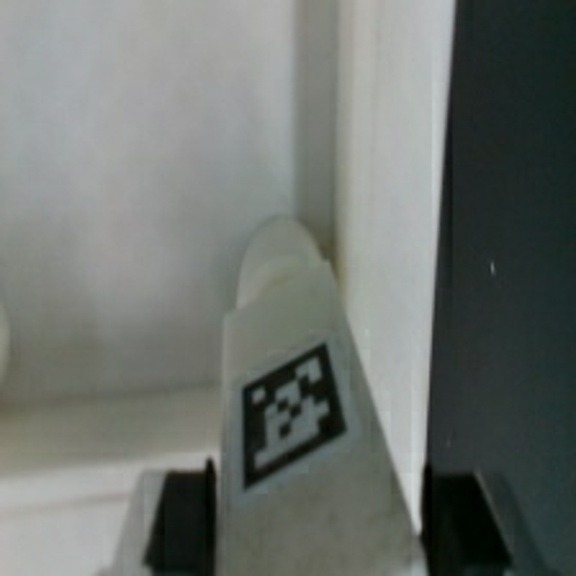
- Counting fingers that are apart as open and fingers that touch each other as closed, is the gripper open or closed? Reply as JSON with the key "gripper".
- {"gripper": "open"}
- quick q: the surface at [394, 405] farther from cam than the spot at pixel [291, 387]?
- yes
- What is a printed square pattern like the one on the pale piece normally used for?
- It is normally used to help a camera identify an object and track where it is.
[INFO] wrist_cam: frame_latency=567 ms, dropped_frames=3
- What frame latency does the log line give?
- 567 ms
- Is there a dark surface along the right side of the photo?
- Yes, a dark surface runs along the right side.
